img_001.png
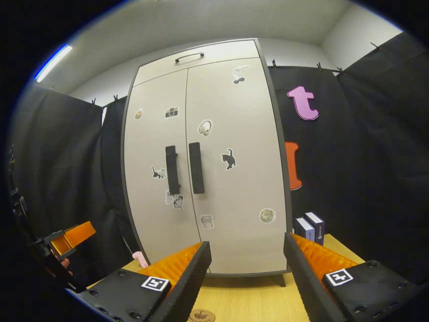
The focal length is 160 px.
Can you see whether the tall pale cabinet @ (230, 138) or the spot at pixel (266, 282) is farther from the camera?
spot at pixel (266, 282)
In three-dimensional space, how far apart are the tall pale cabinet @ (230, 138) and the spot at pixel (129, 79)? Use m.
1.310
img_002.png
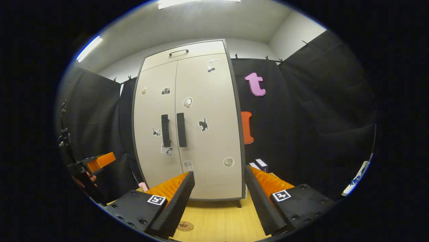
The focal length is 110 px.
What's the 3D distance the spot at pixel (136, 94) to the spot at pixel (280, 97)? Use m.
1.173
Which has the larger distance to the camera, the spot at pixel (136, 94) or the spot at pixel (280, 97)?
spot at pixel (280, 97)
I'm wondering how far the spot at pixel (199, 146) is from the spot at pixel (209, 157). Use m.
0.063
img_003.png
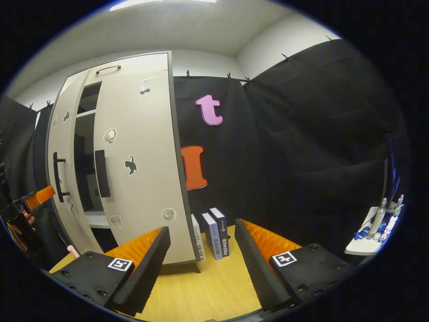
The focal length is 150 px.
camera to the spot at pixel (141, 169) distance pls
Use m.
0.358
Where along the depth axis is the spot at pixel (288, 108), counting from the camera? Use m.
0.848
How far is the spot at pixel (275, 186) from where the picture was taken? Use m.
1.046
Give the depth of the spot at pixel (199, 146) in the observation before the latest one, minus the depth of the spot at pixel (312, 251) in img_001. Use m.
0.322
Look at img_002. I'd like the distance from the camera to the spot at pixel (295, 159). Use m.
0.865
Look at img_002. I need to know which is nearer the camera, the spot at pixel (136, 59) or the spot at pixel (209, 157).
spot at pixel (209, 157)
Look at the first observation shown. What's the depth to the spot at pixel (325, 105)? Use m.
0.822
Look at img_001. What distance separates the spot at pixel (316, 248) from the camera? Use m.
0.086
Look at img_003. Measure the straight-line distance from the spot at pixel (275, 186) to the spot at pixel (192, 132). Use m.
0.780
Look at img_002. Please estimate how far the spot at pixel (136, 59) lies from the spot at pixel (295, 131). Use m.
2.245
